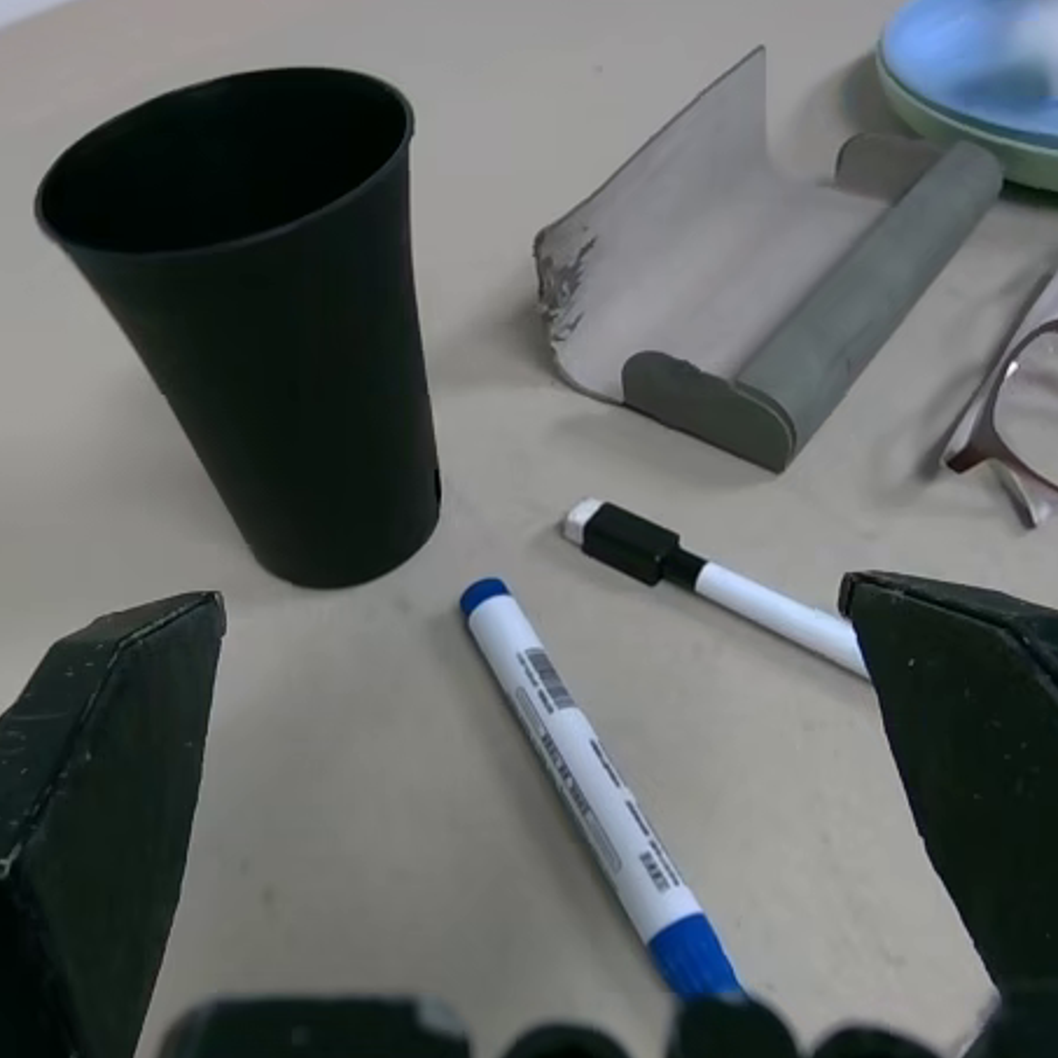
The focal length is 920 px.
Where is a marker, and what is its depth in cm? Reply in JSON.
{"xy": [671, 926], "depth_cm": 16.9}
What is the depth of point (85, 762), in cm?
6.7
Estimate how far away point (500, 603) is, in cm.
22.1
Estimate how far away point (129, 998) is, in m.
0.072
